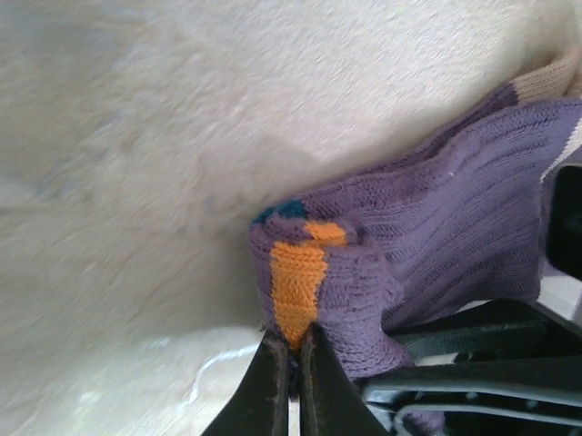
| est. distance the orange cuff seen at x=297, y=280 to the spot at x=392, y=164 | 4.6cm |
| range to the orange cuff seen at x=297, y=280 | 8.0cm |
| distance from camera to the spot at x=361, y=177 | 9.6cm |
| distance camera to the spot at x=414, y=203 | 9.9cm |
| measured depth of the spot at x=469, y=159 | 10.8cm |
